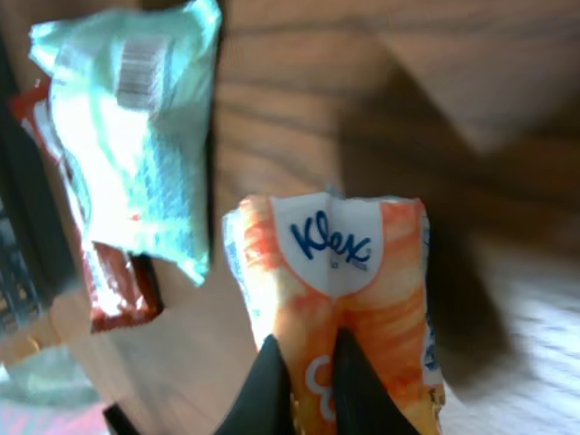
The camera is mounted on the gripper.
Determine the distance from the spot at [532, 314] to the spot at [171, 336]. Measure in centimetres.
25.8

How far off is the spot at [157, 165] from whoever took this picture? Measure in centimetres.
15.6

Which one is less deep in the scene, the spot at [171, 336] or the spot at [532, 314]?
spot at [532, 314]

